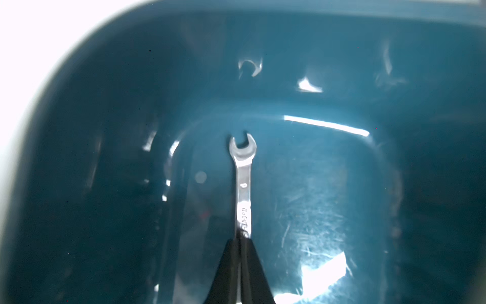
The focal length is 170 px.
How far is the small chromed wrench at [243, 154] from the end of the gripper fingers? Answer in a sentence.
The gap from the gripper tips to the small chromed wrench is around 4.8 centimeters.

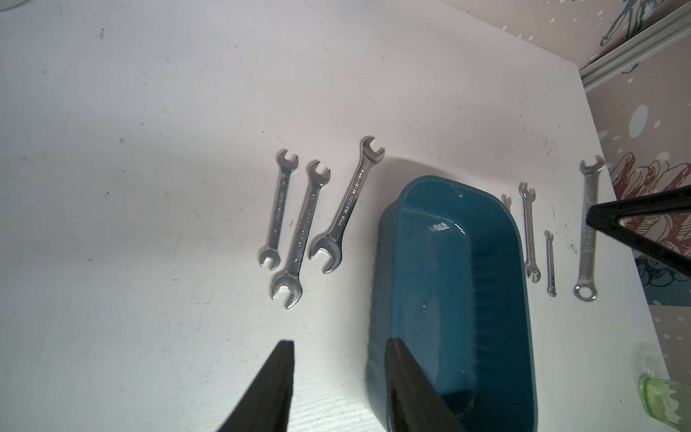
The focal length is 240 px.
How far is the small chromed wrench at [286, 279] from the end of the gripper fingers? Answer in a sentence.
The gap from the gripper tips to the small chromed wrench at [286, 279] is around 15.5 centimeters.

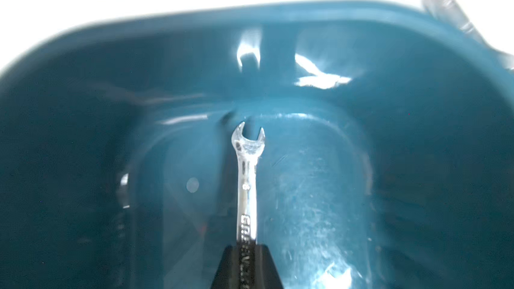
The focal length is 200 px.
How far is the small chromed wrench at [249, 149] from the end of the gripper fingers? Answer in a sentence.
The gap from the gripper tips to the small chromed wrench at [249, 149] is around 4.7 centimeters.

